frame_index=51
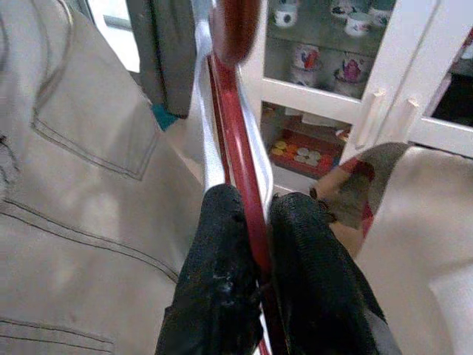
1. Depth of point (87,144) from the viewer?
approximately 9.3in
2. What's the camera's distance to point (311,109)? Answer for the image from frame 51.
approximately 29.8in
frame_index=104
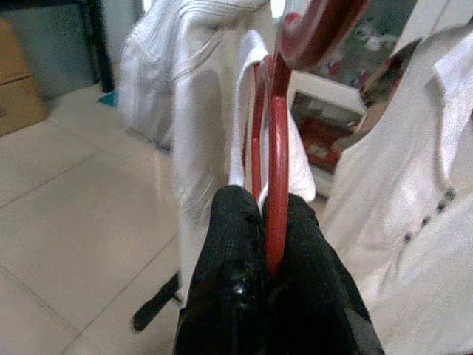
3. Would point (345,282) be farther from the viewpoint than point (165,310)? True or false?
false
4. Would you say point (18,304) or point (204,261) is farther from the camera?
point (18,304)
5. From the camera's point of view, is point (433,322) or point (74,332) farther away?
point (74,332)
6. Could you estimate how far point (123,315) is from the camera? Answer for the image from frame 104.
approximately 32.5in
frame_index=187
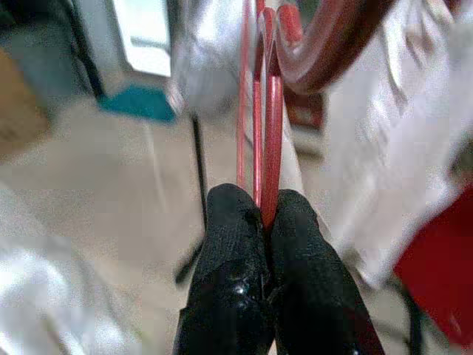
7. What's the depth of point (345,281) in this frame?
approximately 2.4in
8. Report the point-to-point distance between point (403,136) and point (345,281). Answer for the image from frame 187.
approximately 19.0in
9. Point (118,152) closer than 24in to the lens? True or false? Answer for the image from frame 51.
true
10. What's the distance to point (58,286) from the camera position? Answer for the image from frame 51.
approximately 7.5in
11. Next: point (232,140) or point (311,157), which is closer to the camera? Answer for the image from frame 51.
point (232,140)
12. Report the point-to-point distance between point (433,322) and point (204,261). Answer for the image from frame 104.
approximately 17.8in
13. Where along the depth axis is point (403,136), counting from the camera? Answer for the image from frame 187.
approximately 18.5in
